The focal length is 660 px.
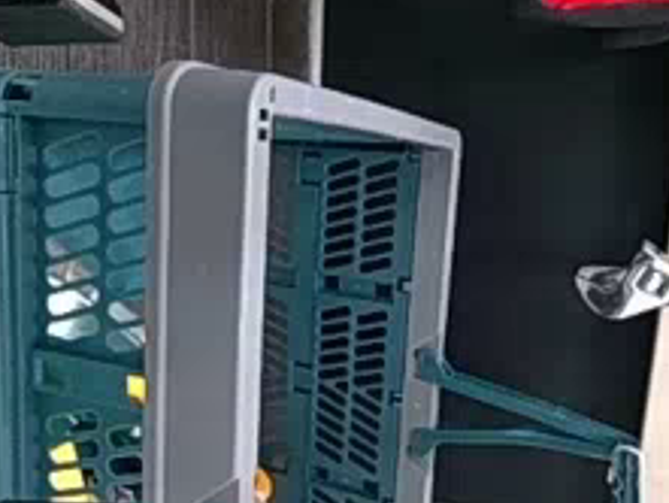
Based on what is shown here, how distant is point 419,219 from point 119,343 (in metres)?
0.193

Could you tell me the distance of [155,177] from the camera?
185 millimetres

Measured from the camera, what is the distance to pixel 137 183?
0.198 meters

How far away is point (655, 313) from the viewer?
0.405m

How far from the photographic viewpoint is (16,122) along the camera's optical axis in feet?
0.683

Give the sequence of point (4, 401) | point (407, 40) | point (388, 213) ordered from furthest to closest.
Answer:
point (407, 40)
point (388, 213)
point (4, 401)

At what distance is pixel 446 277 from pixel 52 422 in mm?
209

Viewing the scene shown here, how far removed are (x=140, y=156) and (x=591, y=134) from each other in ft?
1.049

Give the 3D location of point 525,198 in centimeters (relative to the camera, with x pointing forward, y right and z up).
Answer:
(44.4, 13.3, 3.7)

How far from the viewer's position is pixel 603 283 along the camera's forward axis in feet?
1.079

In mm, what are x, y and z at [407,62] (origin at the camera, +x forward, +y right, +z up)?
(475, 54, 137)

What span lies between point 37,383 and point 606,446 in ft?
0.864

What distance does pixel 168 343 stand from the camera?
19.0 centimetres

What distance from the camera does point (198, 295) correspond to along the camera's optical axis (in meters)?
0.184

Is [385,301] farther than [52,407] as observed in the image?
Yes

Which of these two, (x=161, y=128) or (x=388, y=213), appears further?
(x=388, y=213)

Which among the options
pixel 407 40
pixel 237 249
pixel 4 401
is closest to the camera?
pixel 237 249

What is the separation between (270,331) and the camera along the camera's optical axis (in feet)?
1.351

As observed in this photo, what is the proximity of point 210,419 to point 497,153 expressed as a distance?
1.060 ft

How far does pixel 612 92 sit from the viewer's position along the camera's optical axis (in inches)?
16.12

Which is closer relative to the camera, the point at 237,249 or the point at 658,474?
the point at 237,249

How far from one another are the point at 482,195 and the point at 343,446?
0.197m

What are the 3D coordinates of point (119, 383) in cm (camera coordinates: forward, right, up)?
(20.5, -6.3, -3.9)
